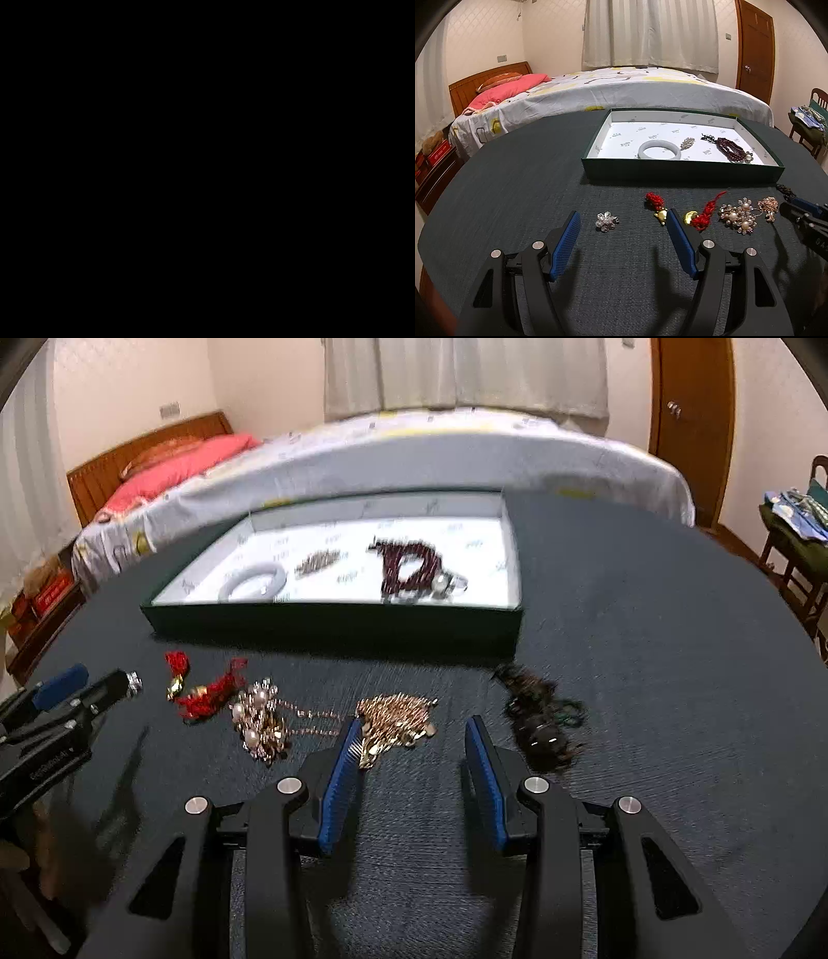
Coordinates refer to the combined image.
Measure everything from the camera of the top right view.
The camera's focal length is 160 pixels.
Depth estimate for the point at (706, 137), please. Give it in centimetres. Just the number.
28.5
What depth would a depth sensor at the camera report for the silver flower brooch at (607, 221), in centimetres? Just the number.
15.4
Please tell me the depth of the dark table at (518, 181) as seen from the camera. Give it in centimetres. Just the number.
22.5
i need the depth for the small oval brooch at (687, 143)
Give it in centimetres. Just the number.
27.2
